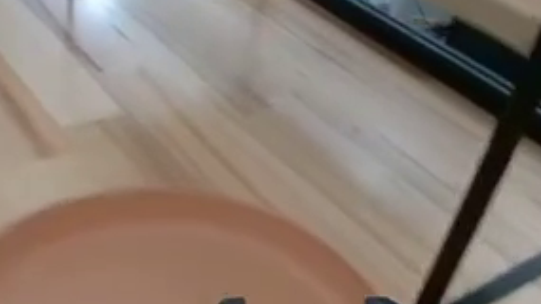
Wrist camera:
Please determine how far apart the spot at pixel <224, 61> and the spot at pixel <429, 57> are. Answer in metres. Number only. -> 0.172
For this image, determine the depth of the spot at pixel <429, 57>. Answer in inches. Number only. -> 20.5
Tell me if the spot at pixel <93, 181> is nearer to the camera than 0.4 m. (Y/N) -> Y
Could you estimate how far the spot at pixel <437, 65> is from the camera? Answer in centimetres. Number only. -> 51.5
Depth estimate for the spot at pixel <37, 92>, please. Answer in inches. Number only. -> 15.6
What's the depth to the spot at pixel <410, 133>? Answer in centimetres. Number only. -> 43.4
